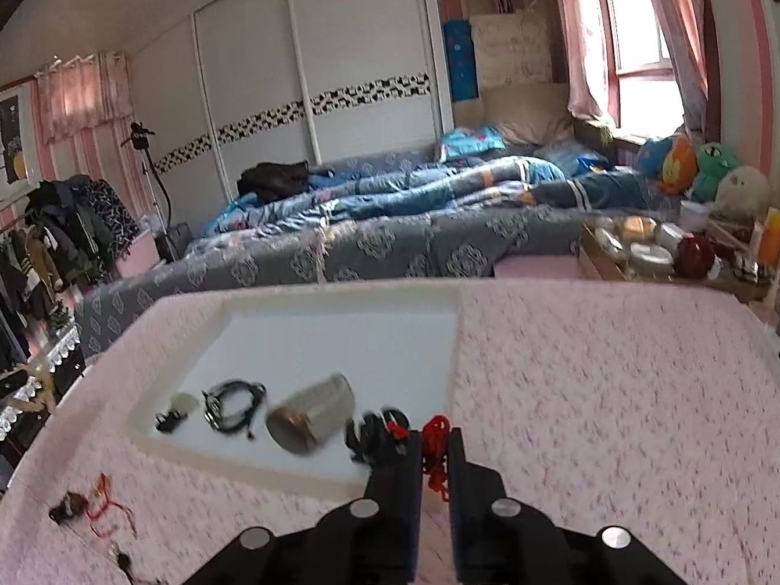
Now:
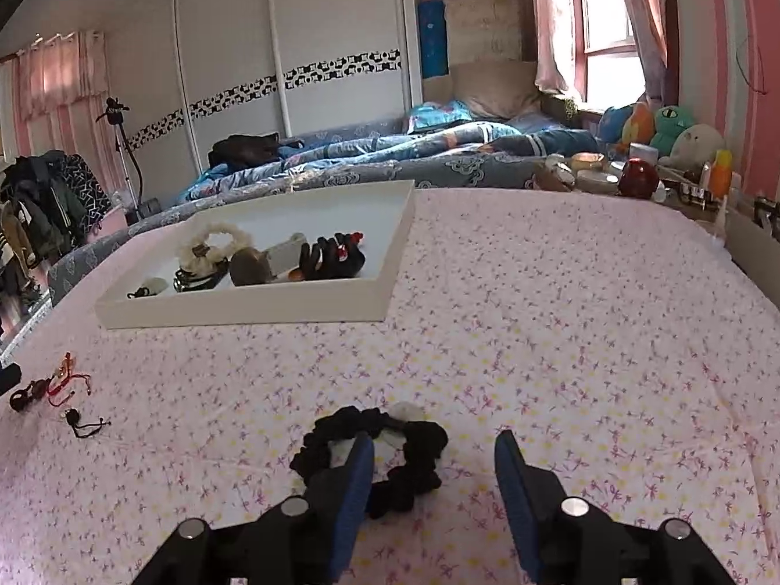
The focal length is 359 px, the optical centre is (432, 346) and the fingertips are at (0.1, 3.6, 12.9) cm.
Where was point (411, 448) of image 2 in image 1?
out of view
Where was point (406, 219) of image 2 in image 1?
[456, 344]
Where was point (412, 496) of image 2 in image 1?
out of view
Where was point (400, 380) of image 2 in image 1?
out of view
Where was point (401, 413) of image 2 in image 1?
out of view
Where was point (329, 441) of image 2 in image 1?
out of view
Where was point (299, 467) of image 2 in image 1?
out of view
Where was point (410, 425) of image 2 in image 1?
out of view
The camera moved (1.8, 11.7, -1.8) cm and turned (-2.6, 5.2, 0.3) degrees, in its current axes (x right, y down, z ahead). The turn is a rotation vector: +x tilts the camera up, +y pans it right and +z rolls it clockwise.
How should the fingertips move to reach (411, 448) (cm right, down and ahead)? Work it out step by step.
In image 1: out of view, so can't triangulate
Depth ≈ 15.4 cm
Right of the camera = (x - centre x) × depth / focal length = (411 - 432) × 15.4 / 359 = -0.9 cm
Down from the camera = (y - centre y) × depth / focal length = (448 - 346) × 15.4 / 359 = 4.4 cm
Offset = (right, down, depth) - fingertips = (-0.9, 4.4, 15.4) - (0.1, 3.6, 12.9) = (-1.0, 0.8, 2.5) cm
Between the fingers? no
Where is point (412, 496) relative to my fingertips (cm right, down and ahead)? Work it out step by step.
In image 1: out of view, so can't triangulate
Depth ≈ 14.0 cm
Right of the camera ≈ -0.8 cm
Down from the camera ≈ 6.2 cm
Offset = (right, down, depth) - fingertips = (-0.8, 6.2, 14.0) - (0.1, 3.6, 12.9) = (-0.9, 2.6, 1.1) cm
Between the fingers? no
